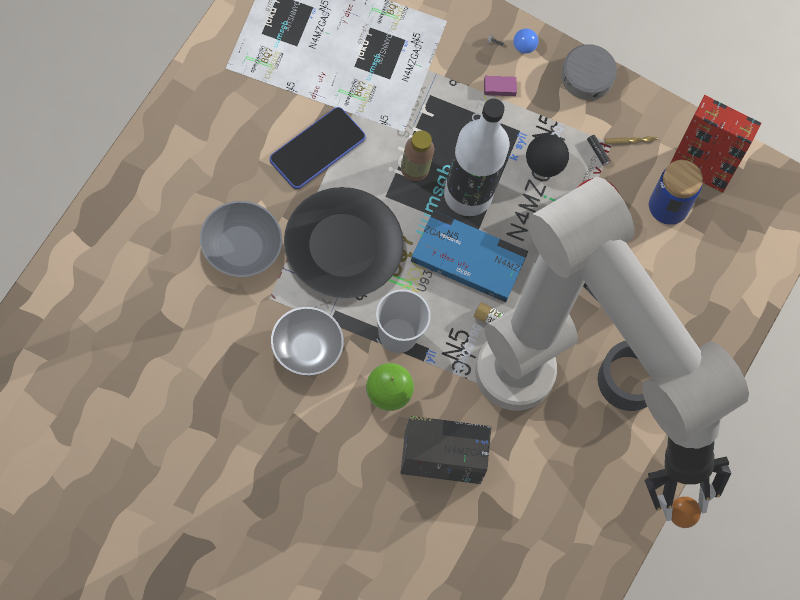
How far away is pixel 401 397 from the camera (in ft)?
10.419

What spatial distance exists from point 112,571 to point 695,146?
1.084m

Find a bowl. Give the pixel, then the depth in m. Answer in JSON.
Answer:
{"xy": [307, 341], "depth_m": 3.247}

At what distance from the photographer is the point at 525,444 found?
10.579 feet

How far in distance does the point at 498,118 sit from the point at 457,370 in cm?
40.5

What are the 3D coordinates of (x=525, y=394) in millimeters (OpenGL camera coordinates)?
(186, -140, -3215)

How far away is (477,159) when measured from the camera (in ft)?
10.394

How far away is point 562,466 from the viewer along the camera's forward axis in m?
3.218

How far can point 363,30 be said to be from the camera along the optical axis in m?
3.447

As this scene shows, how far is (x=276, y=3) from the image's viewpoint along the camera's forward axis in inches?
135.81

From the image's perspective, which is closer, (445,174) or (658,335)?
(658,335)

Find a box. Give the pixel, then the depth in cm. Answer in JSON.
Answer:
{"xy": [469, 256], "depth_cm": 330.2}

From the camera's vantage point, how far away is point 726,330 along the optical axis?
130.71 inches

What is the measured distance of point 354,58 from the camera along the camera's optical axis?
3.427m

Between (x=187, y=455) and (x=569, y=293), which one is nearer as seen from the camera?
(x=569, y=293)

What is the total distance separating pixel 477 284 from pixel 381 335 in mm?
180

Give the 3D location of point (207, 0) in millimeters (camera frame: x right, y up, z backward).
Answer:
(-376, 585, -4247)

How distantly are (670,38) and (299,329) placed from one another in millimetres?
1383

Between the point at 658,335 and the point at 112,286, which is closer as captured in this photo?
the point at 658,335
